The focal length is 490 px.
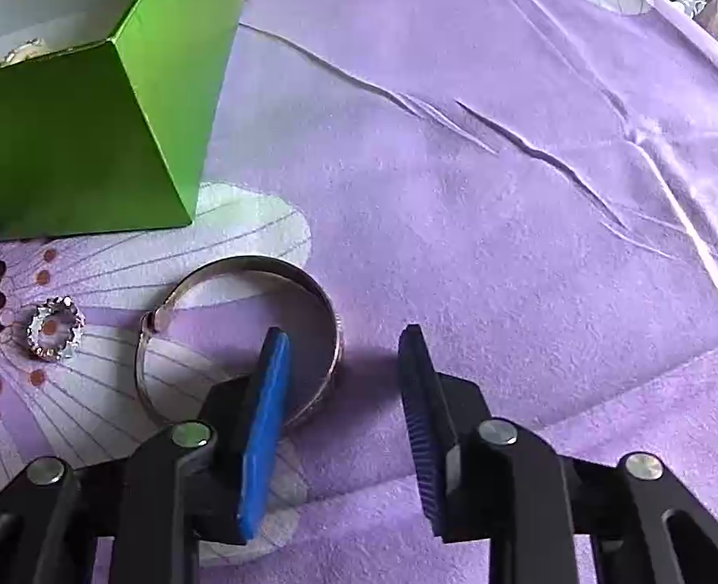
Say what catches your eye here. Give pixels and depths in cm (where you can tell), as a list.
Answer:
- open green box (33,153): 12.1 cm
- small sparkly ring (55,328)
- silver bangle (240,264)

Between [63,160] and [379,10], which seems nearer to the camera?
[63,160]

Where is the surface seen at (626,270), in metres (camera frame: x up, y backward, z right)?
(0.004, -0.142, 0.087)

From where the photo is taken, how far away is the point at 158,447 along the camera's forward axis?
0.244 feet

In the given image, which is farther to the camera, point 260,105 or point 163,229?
point 260,105

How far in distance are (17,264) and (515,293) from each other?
0.174m

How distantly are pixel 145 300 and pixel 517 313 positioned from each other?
11.4 centimetres

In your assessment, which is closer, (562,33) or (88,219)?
(88,219)

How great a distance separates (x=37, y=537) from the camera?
0.052 meters

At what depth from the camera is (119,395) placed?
0.130 metres

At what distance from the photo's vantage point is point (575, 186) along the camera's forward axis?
0.528 feet

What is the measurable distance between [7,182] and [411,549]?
16.3 centimetres

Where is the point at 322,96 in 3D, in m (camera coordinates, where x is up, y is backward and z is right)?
(0.081, -0.192, -0.015)

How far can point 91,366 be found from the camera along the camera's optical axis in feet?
0.441

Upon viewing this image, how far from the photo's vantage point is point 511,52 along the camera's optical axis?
20.5cm

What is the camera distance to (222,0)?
191 millimetres

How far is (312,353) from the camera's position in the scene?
0.442 feet

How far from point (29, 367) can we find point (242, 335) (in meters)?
0.075
